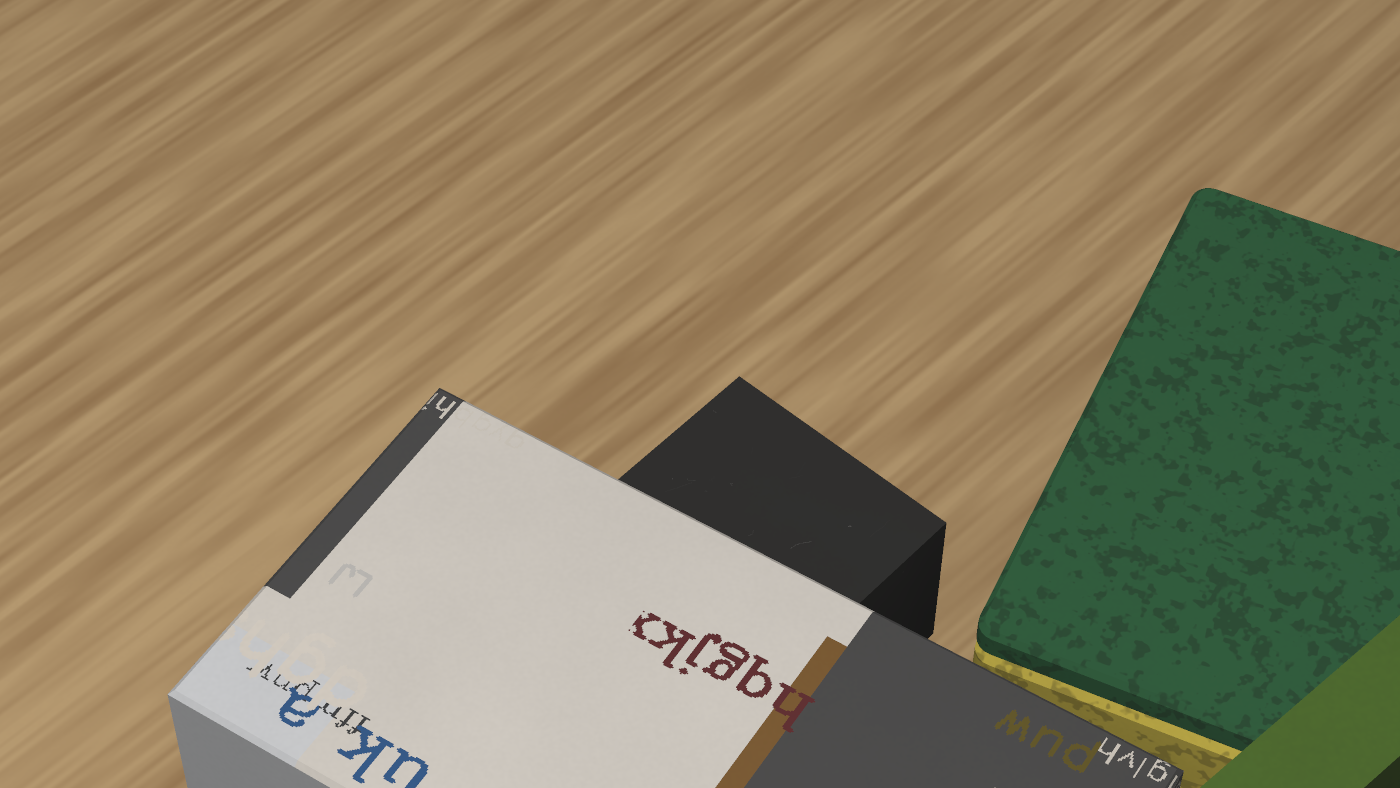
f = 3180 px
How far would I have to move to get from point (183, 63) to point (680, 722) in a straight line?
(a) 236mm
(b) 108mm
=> a
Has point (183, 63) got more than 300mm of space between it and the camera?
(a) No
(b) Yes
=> b
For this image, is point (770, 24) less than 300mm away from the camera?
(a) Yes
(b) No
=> b
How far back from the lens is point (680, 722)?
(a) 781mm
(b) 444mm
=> b
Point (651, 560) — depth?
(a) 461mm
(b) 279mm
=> a
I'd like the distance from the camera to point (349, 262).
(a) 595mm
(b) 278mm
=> a
